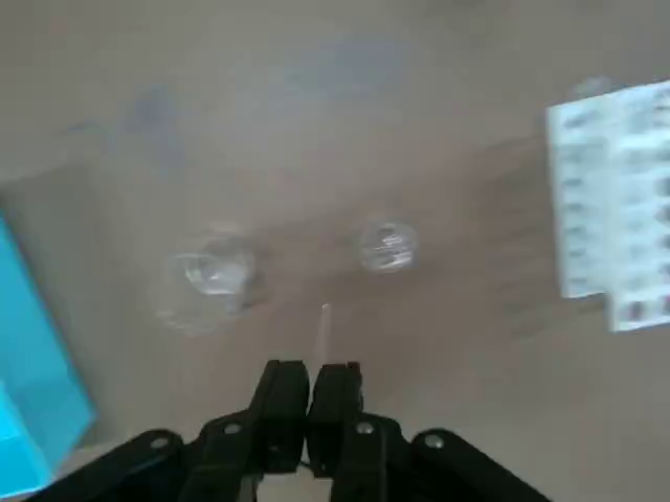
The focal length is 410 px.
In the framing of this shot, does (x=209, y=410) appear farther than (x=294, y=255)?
Yes

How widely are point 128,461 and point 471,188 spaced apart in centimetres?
42.7

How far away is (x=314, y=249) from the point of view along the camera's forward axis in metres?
0.465

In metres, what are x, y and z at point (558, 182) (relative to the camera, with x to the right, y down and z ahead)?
(0.244, -0.081, 0.446)

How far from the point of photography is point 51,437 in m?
0.447

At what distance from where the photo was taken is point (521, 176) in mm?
446

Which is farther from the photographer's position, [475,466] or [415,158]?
[415,158]

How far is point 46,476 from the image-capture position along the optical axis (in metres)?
0.429

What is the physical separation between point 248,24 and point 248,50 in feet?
0.080

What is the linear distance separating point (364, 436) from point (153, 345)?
0.465 meters

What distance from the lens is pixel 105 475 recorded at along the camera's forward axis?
85 mm

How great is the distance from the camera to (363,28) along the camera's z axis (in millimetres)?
406

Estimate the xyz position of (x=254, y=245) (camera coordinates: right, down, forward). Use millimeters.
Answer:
(-95, -12, 463)

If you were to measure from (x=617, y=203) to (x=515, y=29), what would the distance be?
0.664 feet

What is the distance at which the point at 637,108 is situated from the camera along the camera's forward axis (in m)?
0.336

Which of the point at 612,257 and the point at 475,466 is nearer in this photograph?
the point at 475,466

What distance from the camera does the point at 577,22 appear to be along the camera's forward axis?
40.7 centimetres
